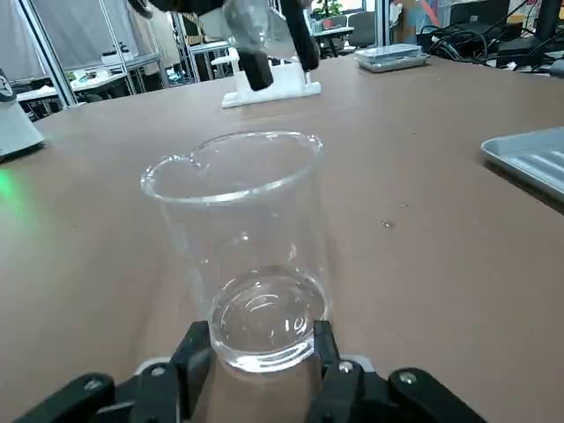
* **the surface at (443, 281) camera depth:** 20.0 cm
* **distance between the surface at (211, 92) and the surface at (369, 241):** 88.0 cm
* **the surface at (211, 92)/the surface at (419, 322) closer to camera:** the surface at (419, 322)
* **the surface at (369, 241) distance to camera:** 24.5 cm
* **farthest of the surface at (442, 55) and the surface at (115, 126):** the surface at (442, 55)
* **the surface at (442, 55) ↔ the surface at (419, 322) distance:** 95.2 cm
